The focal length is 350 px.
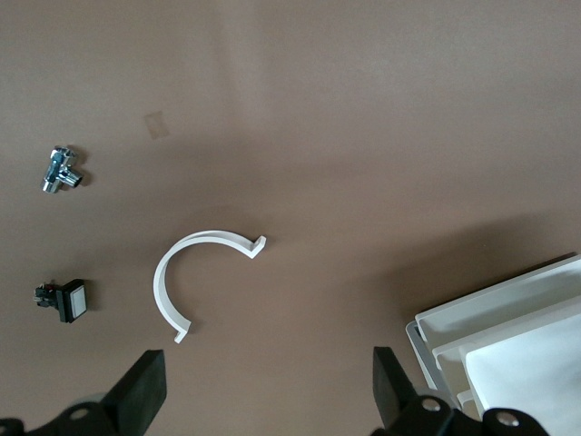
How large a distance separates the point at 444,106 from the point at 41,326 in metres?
0.627

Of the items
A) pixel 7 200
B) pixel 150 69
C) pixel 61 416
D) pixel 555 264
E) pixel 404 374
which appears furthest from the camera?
pixel 555 264

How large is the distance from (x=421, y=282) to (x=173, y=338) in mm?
369

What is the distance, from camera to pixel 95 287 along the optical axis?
1.603 feet

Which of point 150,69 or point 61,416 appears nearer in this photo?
point 61,416

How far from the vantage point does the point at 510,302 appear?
19.14 inches

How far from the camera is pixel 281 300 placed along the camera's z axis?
1.647 feet

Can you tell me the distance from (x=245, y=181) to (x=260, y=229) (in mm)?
67

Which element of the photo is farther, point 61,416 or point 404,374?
point 404,374

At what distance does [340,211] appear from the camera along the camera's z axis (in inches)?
18.17

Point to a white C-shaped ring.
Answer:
(160, 289)

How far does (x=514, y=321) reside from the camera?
43.2cm

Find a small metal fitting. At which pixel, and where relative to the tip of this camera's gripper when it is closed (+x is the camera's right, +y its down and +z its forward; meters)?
(63, 172), offset (-0.270, -0.123, 0.260)

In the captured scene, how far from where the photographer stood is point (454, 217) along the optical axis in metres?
0.468

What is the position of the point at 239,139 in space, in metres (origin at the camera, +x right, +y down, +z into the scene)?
(-0.066, -0.101, 0.429)

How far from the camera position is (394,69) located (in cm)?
40.8

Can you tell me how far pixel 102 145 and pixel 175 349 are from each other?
30.5 cm

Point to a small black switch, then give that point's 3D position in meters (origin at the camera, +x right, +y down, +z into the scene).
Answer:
(64, 301), at (-0.303, 0.105, 0.460)

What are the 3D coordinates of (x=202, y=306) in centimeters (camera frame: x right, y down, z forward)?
(-12.9, 12.1, 50.3)

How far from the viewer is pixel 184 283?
490 mm
